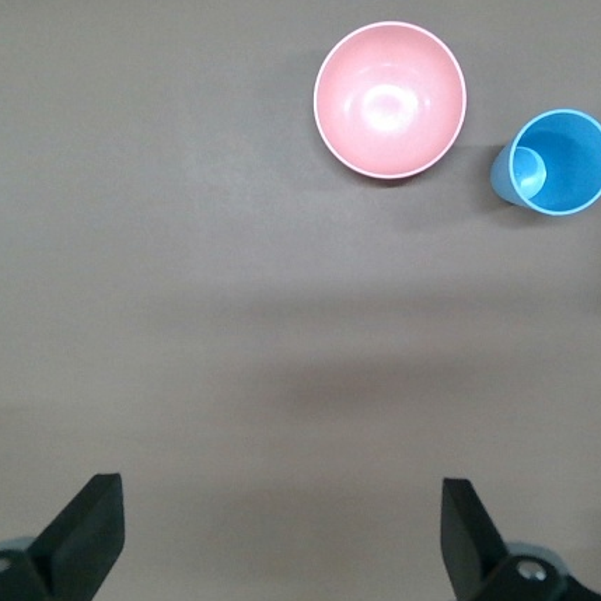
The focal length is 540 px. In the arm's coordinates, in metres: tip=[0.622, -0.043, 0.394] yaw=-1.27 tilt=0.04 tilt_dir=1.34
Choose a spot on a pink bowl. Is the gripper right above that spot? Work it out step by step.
Pink bowl: at (390, 94)
Where the gripper would land: (322, 313)
Offset right in the picture ≈ 0.067 m
Offset up in the picture ≈ 0.214 m
Picture right, in the arm's axes = (cos(yaw), sin(yaw)) = (cos(-1.27), sin(-1.27)) = (0.296, -0.955)
Picture up, in the arm's axes = (-sin(yaw), cos(yaw)) = (0.955, 0.296)
Move = offset right × picture right + offset up × picture up = 0.067 × (0.296, -0.955) + 0.214 × (0.955, 0.296) = (0.224, -0.001) m
Target = tip + move = (0.622, -0.043) + (0.224, -0.001) = (0.846, -0.044) m
Length of the move = √(0.224² + (-0.001)²) = 0.224 m
Lined up (within 0.02 m)? 0.224 ≥ 0.02, so no
